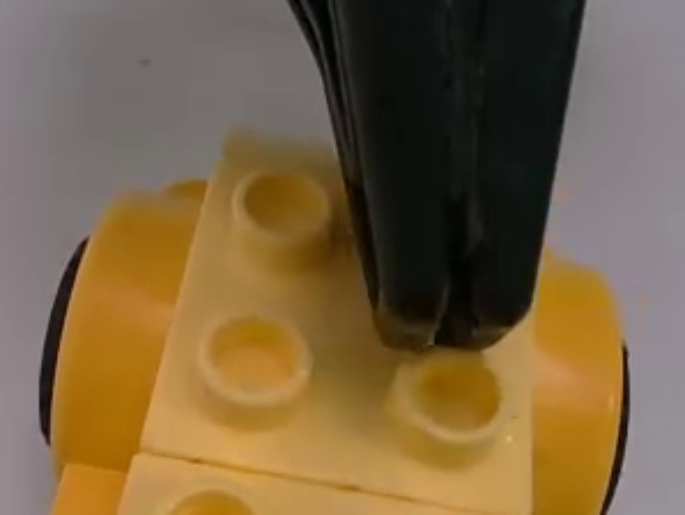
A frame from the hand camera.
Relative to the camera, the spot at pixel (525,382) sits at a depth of 7.6 centimeters.
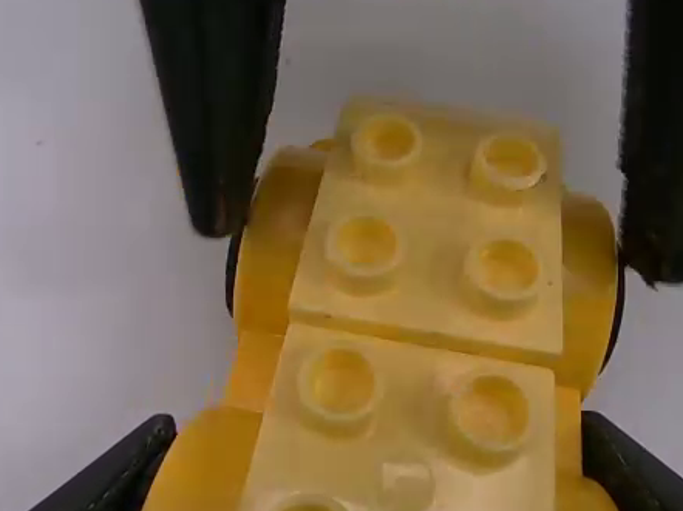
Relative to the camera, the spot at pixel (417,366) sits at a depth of 6.7 centimeters.
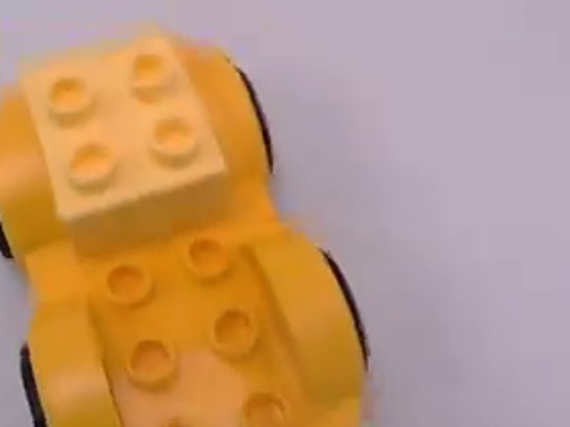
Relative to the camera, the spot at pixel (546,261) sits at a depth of 18.2 centimeters.
